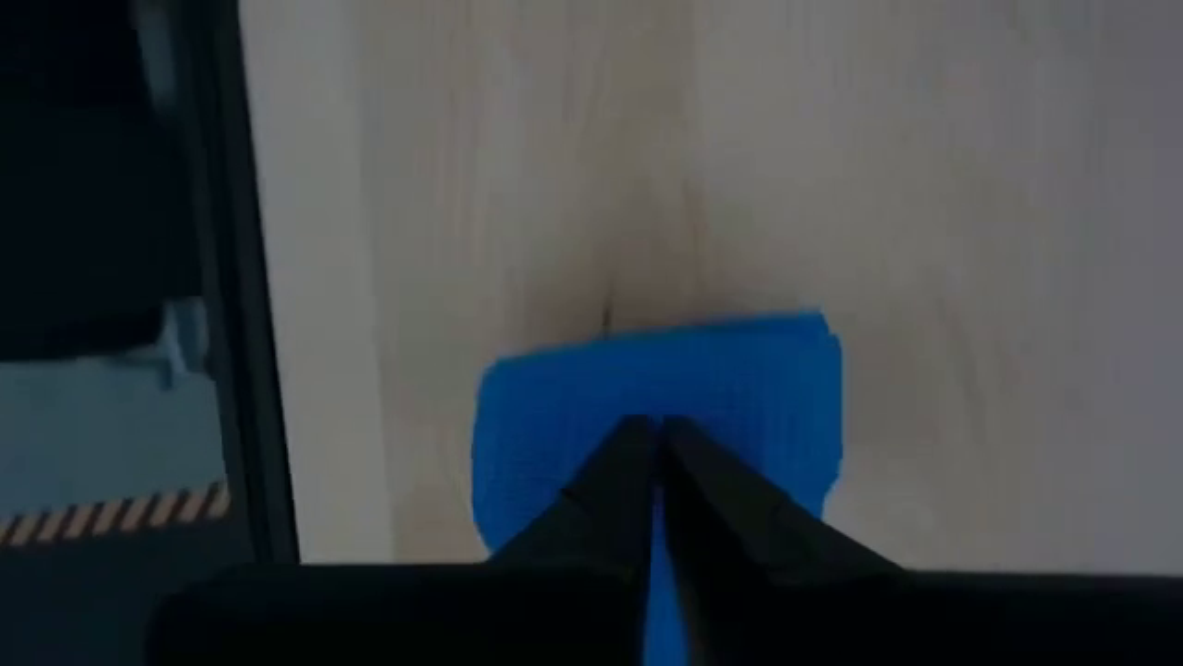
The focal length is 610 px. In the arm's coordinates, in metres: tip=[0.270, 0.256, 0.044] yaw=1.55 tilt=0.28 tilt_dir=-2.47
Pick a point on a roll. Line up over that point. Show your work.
Roll: pixel (555, 400)
Where the gripper would land: (671, 384)
Offset right in the image ≈ -0.019 m
Offset up in the image ≈ 0.006 m, after correcting for the viewing angle (in raw pixels, the point is below the landing spot)
Image right, in the arm's axes = (cos(yaw), sin(yaw)) = (cos(1.55), sin(1.55)) = (0.021, 1.000)
Image up, in the arm's axes = (-sin(yaw), cos(yaw)) = (-1.000, 0.021)
Move = offset right × image right + offset up × image up = -0.019 × (0.021, 1.000) + 0.006 × (-1.000, 0.021) = (-0.006, -0.019) m
New position = tip + move = (0.270, 0.256) + (-0.006, -0.019) = (0.264, 0.237) m
Distance to move = √((-0.006)² + (-0.019)²) = 0.01992 m
Lined up to begin with (within 0.02 m)? 0.01992 < 0.02, so yes
